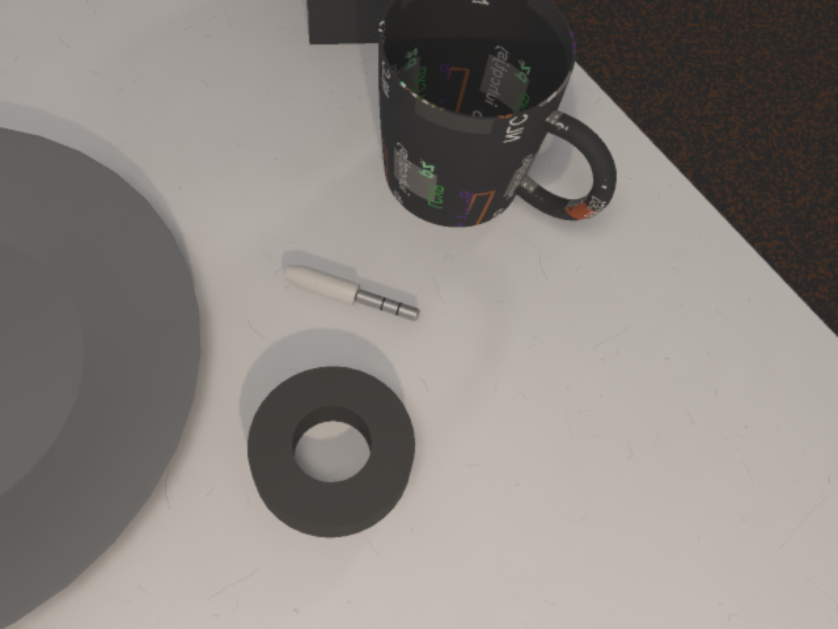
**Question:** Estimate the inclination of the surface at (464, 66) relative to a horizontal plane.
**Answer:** About 85 degrees.

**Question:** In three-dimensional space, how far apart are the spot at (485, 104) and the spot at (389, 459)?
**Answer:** About 0.195m.

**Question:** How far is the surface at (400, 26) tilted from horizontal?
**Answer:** About 88 degrees.

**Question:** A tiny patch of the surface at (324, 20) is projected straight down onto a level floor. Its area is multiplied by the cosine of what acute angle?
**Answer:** About 90 degrees.

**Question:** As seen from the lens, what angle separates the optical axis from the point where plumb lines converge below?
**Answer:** About 27 degrees.

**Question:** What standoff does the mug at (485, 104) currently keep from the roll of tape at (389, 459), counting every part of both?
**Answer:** About 0.090m.

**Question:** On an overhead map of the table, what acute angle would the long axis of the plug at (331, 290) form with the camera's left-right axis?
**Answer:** About 18 degrees.

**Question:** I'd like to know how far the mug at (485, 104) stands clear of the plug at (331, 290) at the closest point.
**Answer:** About 0.048m.

